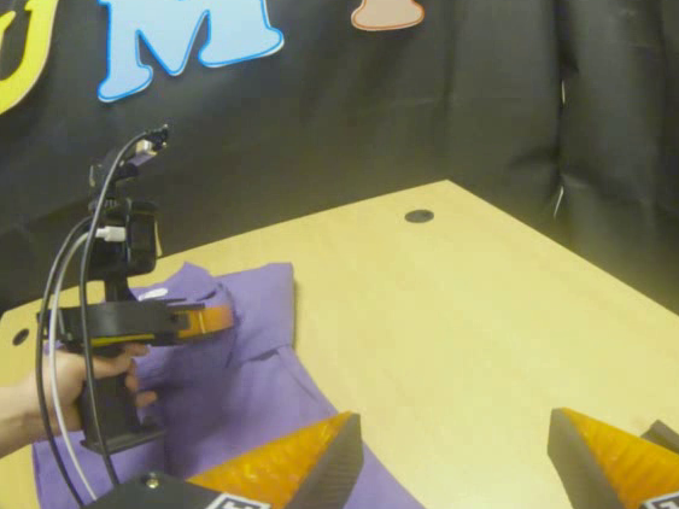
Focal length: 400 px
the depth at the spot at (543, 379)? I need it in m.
0.318 metres.
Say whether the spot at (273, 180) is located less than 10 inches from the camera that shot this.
Nope.
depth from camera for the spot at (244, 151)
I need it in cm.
67.9 centimetres.
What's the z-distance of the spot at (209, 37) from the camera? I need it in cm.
54.9 centimetres.
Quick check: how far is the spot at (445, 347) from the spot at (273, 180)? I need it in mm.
493 millimetres.
